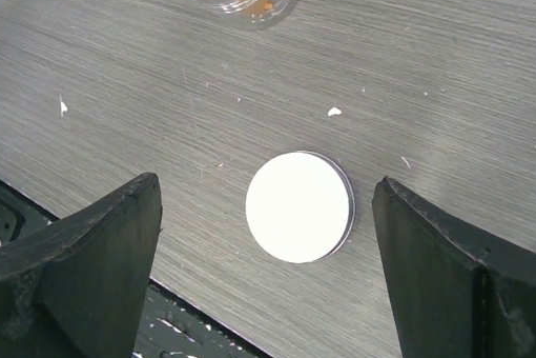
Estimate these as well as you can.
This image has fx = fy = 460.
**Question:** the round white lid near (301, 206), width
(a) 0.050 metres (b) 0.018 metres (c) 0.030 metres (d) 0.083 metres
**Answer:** (d) 0.083 metres

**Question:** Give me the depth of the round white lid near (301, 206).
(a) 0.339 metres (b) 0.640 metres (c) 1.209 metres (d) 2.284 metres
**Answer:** (a) 0.339 metres

